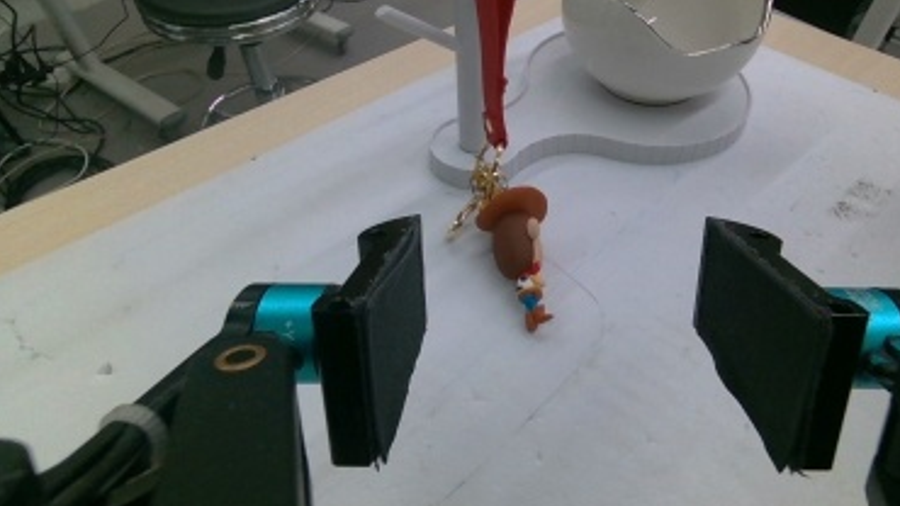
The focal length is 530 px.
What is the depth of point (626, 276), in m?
0.283
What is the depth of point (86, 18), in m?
1.708
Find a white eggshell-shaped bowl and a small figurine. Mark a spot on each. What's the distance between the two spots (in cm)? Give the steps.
White eggshell-shaped bowl: pixel (667, 1), depth ≈ 39.0 cm
Small figurine: pixel (512, 212), depth ≈ 27.2 cm
Gap in the image plane ≈ 19.8 cm
Depth gap = 39.0 - 27.2 = 11.8 cm
Straight-line distance = √(gap in the image plane² + depth gap²) = √(19.8² + 11.8²) = 23.0 cm
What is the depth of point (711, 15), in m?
0.373
